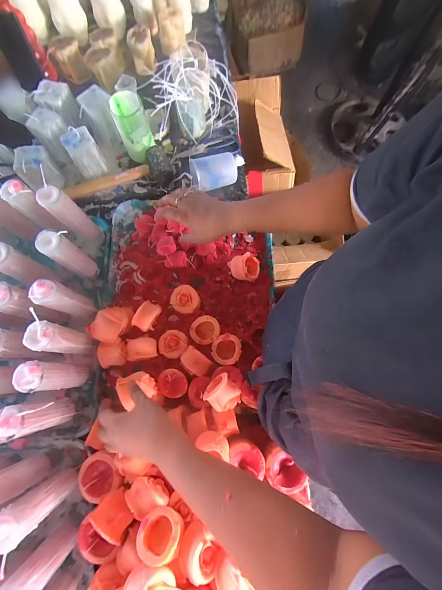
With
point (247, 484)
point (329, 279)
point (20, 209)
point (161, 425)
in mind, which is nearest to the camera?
point (329, 279)

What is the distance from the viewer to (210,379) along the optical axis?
0.463 m

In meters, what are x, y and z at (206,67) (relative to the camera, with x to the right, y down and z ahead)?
(-0.030, -0.487, 0.557)

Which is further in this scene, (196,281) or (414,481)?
(196,281)

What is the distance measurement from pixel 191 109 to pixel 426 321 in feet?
2.054

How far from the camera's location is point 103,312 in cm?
45.4

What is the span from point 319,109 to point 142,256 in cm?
156.9

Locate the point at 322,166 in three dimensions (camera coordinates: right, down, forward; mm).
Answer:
(581, -736, 1493)

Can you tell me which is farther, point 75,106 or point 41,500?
point 75,106

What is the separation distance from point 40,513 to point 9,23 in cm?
87.6

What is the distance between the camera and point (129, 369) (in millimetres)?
516

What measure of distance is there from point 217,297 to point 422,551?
44.2 centimetres

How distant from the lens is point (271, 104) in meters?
0.963

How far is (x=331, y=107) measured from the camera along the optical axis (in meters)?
1.604

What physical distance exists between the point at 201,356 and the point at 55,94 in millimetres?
625

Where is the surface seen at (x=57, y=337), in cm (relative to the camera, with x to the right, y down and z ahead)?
(-24.2, 6.4, 38.5)

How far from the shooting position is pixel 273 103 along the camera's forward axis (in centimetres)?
95.8

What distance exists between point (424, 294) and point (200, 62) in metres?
0.651

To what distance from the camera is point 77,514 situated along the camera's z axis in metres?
0.443

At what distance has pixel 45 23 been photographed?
0.652 metres

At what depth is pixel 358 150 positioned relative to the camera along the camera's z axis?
57.28 inches

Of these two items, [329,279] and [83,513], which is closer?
[329,279]

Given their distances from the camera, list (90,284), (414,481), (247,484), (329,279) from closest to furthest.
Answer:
(414,481) < (329,279) < (247,484) < (90,284)
